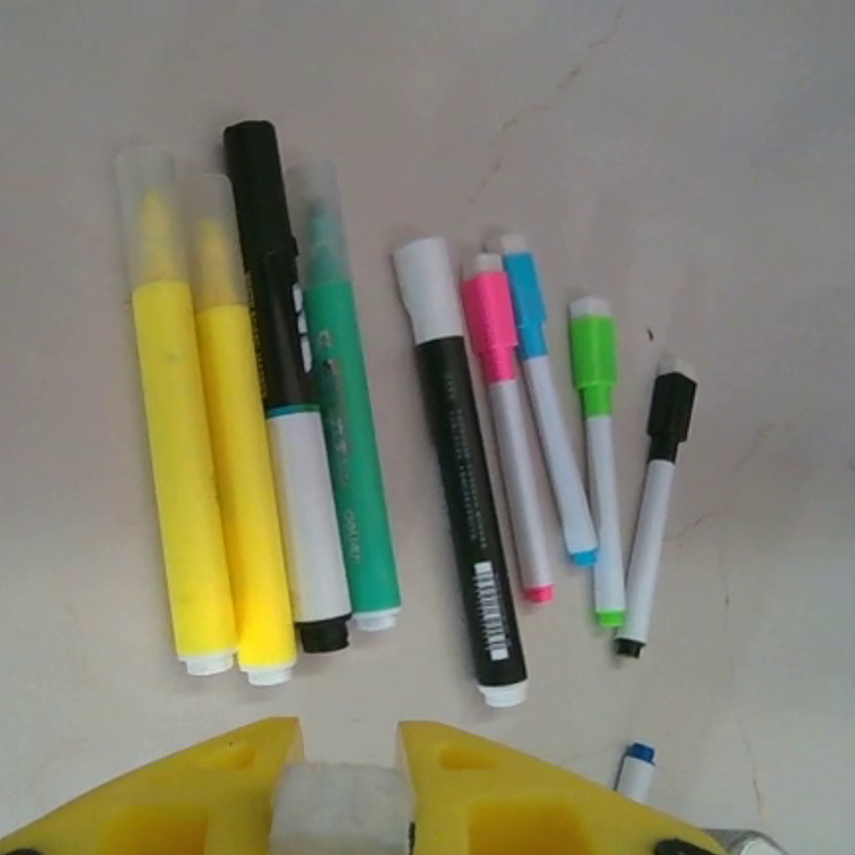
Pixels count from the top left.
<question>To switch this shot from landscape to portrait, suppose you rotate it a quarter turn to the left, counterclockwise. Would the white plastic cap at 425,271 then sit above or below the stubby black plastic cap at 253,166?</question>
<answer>above</answer>
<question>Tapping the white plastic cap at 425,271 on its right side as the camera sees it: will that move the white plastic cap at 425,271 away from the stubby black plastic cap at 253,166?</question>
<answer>no</answer>
